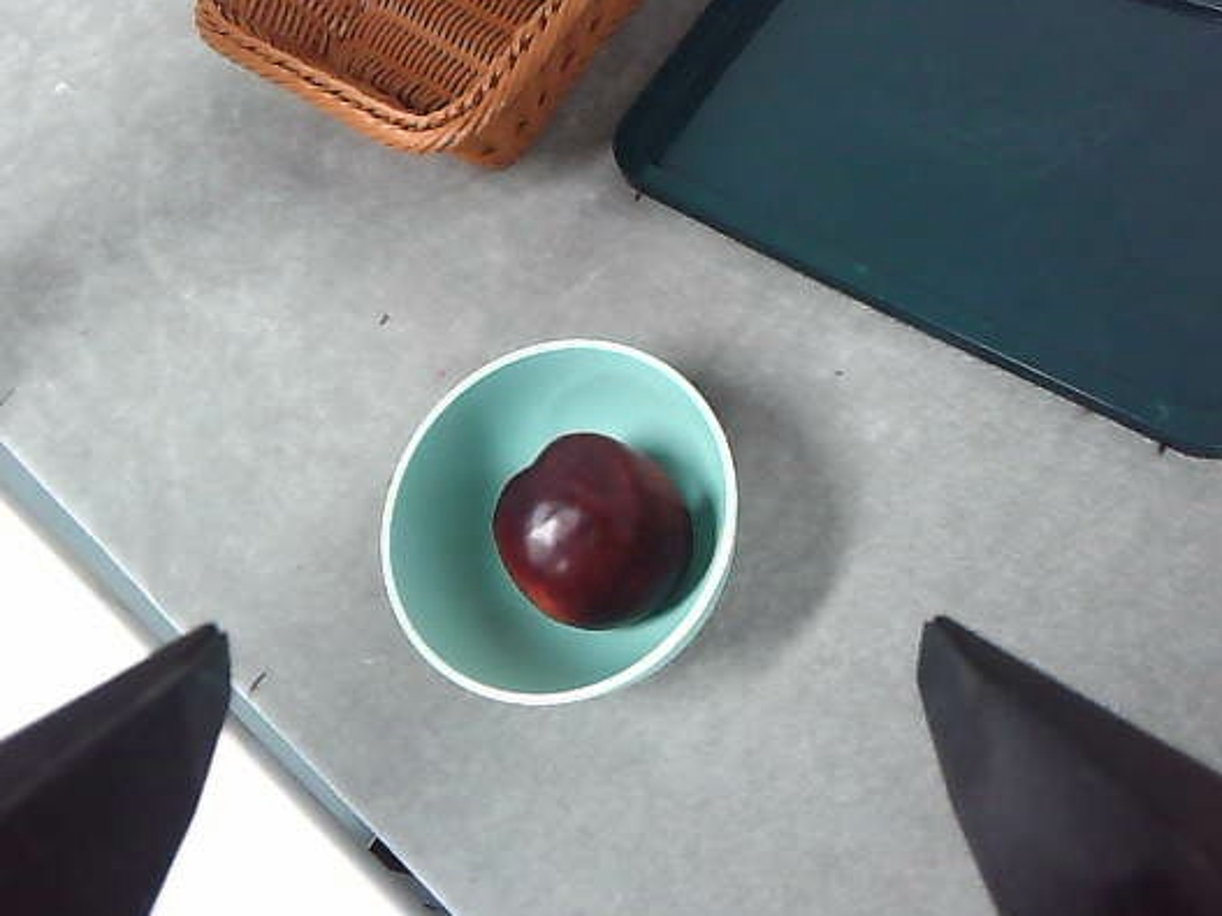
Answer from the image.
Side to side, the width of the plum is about 0.06 m.
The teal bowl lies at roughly 0.37 m from the camera.
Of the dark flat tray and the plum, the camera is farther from the dark flat tray.
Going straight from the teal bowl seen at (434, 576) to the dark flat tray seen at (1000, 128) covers 0.26 m.
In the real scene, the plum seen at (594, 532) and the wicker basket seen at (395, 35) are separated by 0.31 m, point to point.
